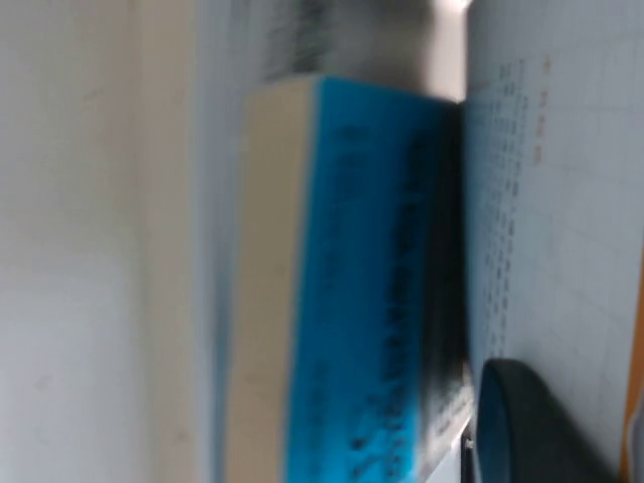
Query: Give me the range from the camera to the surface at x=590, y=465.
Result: Close to 3.0 inches.
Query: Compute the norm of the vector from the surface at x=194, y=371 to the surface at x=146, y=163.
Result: About 2.9 inches.
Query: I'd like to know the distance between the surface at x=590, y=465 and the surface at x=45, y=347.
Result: Just about 6.5 inches.
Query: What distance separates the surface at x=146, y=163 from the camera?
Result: The depth is 8.2 inches.
